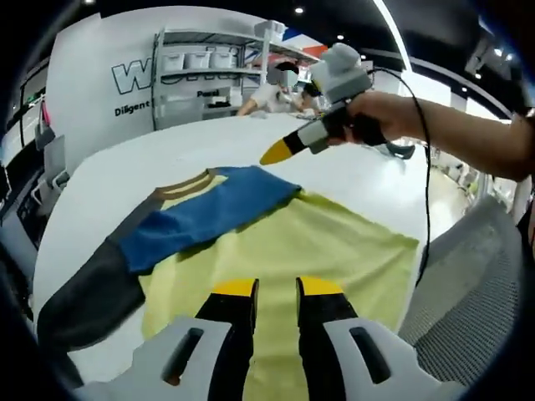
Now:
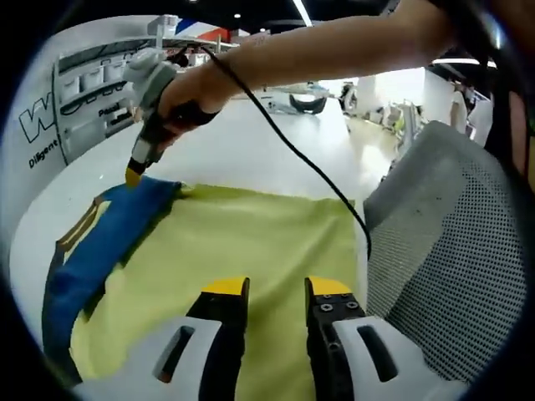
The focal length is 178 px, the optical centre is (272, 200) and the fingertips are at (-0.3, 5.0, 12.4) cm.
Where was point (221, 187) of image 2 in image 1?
[328, 200]
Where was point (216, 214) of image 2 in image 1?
[321, 219]
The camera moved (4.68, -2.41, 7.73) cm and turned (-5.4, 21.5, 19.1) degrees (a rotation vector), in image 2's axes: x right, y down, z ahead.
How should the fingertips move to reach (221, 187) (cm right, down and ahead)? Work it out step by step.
In image 1: (328, 200)
Lens distortion: too large to triangulate
Estimated depth ~ 23.9 cm
Right of the camera = (x - centre x) * depth / focal length = (221 - 272) * 23.9 / 178 = -6.8 cm
Down from the camera = (y - centre y) * depth / focal length = (187 - 200) * 23.9 / 178 = -1.7 cm
From the fingertips = (right, down, depth) - fingertips = (-6.8, -1.7, 23.9) - (-0.3, 5.0, 12.4) = (-6.5, -6.7, 11.5) cm
Would closing now pinch that exact spot? no
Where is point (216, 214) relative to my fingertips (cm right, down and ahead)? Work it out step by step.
In image 1: (321, 219)
Lens distortion: too large to triangulate
Estimated depth ~ 20.8 cm
Right of the camera ~ -6.7 cm
Down from the camera ~ 1.7 cm
From the fingertips = (right, down, depth) - fingertips = (-6.7, 1.7, 20.8) - (-0.3, 5.0, 12.4) = (-6.4, -3.3, 8.4) cm
Would closing now pinch that exact spot? no
